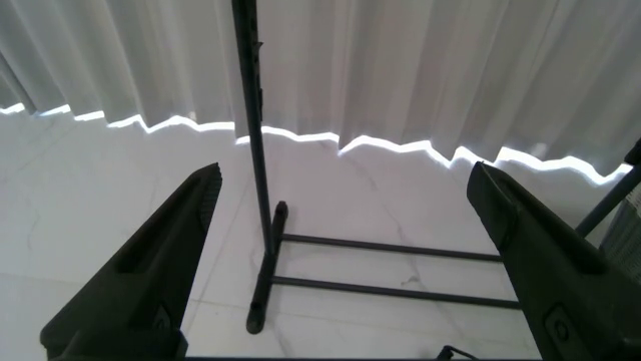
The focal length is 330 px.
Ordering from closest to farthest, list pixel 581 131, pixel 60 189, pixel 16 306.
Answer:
pixel 16 306 < pixel 60 189 < pixel 581 131

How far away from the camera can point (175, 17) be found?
3.812 ft

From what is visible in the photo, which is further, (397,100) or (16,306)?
(397,100)

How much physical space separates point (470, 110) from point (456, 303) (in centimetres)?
71.8

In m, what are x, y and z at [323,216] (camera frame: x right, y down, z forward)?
(0.014, 0.113, 1.073)

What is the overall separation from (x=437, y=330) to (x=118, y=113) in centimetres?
148.1

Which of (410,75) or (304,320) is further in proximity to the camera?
(410,75)

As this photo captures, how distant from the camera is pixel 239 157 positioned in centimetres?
128.0

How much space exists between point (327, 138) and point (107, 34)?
0.927 meters

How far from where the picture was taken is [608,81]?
115.7 centimetres

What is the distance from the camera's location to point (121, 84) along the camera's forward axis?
1.348 metres

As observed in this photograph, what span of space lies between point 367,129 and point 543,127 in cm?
69.9

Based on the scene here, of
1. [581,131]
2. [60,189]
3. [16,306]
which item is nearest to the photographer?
[16,306]

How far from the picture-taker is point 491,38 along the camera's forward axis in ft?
3.479

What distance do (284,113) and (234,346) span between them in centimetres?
93.2

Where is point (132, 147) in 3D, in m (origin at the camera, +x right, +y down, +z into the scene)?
(-0.747, -0.135, 1.302)

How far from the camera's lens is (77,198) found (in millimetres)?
1089

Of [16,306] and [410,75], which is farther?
[410,75]

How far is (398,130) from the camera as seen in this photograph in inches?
54.30

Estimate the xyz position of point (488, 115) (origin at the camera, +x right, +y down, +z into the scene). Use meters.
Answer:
(0.655, -0.254, 1.260)

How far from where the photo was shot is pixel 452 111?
49.29 inches

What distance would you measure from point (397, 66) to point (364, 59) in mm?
125

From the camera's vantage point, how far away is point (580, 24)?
1.039 meters
